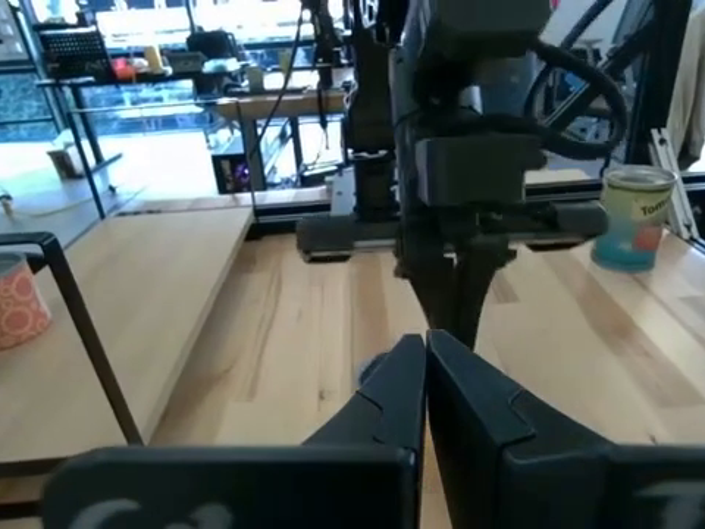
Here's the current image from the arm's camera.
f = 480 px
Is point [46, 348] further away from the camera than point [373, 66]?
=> No.
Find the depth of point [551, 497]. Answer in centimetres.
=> Approximately 4.5 centimetres.
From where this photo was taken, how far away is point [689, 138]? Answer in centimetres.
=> Approximately 192.1 centimetres.
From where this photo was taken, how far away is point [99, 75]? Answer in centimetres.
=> Approximately 357.5 centimetres.
